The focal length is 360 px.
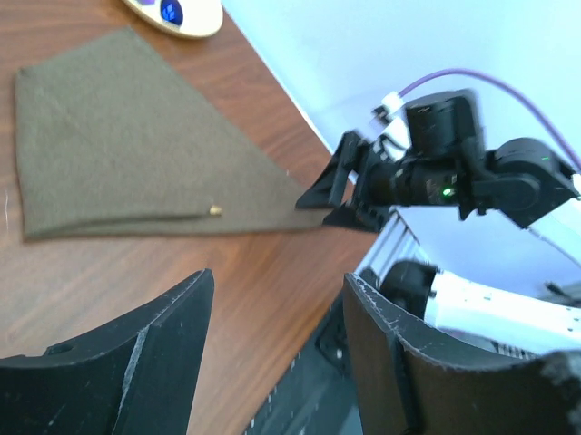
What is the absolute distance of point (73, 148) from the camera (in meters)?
0.400

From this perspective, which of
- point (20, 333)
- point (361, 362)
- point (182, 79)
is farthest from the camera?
point (182, 79)

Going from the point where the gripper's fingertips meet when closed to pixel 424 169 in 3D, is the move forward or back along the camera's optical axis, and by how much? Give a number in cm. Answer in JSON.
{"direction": "forward", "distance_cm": 23.8}

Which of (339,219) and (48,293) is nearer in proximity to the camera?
(48,293)

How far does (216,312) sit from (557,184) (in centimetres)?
38.4

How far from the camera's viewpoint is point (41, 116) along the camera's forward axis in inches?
15.41

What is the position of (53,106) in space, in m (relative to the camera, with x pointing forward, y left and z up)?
(0.404, 0.281, 0.132)

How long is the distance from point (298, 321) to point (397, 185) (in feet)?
0.784

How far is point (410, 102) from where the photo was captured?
364 mm

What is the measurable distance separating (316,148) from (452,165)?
36.8cm

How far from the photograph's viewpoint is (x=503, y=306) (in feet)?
1.401

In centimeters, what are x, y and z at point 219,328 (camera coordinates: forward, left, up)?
(42.8, 9.4, -13.1)

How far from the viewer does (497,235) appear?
2.280ft

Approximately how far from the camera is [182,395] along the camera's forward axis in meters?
0.108

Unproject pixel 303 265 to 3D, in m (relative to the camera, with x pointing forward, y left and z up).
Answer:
(0.556, -0.011, -0.072)

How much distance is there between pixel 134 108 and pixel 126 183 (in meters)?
0.117

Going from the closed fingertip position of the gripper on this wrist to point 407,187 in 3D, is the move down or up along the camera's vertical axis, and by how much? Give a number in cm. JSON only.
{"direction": "up", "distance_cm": 6.2}

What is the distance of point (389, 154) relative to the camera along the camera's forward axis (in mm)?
461

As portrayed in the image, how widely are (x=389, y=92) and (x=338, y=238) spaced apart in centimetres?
29.9

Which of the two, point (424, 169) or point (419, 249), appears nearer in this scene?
point (424, 169)

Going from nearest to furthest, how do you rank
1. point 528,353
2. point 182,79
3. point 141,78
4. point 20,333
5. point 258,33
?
point 20,333 < point 528,353 < point 141,78 < point 182,79 < point 258,33

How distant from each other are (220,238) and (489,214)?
524 mm

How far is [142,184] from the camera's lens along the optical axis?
43.7cm

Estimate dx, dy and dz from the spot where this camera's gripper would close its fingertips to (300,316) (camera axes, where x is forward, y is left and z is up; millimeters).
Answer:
(365, -15, -116)

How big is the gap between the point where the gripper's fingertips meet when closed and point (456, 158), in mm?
285

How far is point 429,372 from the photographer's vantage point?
0.184ft

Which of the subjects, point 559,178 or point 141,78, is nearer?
point 559,178
